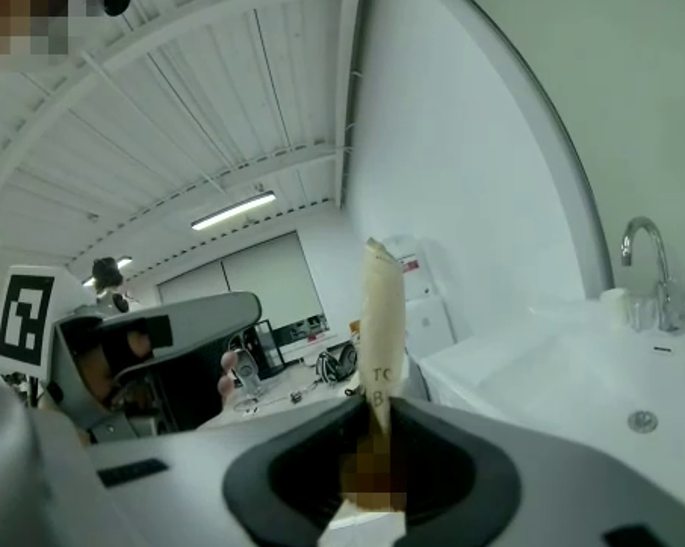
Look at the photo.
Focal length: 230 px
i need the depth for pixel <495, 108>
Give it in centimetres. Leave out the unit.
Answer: 56.4
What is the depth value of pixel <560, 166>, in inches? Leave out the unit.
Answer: 18.1
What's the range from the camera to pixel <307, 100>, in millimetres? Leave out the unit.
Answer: 1894
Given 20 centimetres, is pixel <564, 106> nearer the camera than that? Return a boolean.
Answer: false
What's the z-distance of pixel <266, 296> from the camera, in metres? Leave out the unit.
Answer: 4.449
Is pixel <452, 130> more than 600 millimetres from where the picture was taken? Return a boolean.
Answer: true
